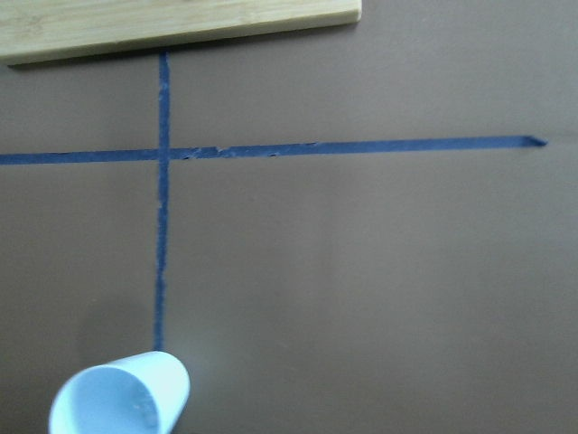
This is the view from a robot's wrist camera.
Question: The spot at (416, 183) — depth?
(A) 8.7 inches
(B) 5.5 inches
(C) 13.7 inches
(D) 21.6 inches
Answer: (C) 13.7 inches

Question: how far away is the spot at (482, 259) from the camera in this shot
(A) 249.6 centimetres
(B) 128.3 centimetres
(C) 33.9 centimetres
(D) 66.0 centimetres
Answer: (C) 33.9 centimetres

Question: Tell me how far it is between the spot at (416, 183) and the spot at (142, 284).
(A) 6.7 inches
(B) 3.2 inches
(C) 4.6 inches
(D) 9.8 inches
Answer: (D) 9.8 inches

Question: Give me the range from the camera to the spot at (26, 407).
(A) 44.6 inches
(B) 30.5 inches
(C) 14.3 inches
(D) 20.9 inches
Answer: (C) 14.3 inches

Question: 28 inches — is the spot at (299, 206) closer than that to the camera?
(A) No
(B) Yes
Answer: (B) Yes

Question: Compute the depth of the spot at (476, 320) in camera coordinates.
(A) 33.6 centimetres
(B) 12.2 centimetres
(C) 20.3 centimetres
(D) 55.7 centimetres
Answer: (A) 33.6 centimetres

